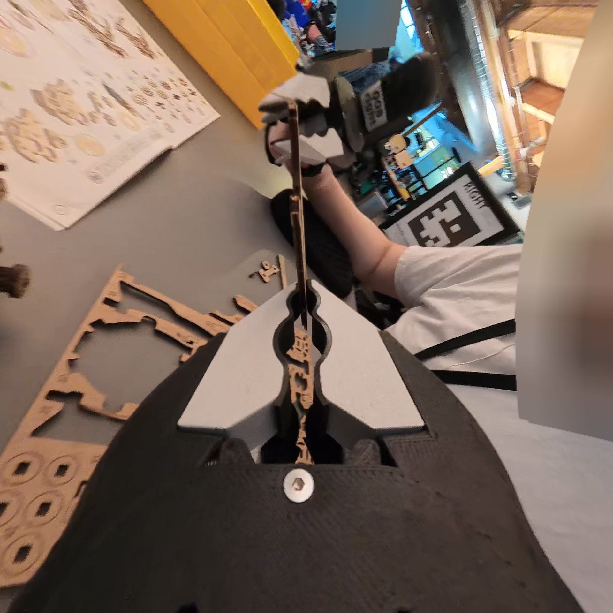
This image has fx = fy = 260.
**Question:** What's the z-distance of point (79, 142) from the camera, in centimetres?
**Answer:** 16.3 centimetres

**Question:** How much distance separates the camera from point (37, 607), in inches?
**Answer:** 1.6 inches

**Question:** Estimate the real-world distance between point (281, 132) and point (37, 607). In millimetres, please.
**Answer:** 344 millimetres

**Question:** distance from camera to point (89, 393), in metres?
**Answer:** 0.120 metres

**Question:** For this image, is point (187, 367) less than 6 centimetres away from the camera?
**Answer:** No

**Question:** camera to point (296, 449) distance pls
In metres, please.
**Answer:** 0.199 metres

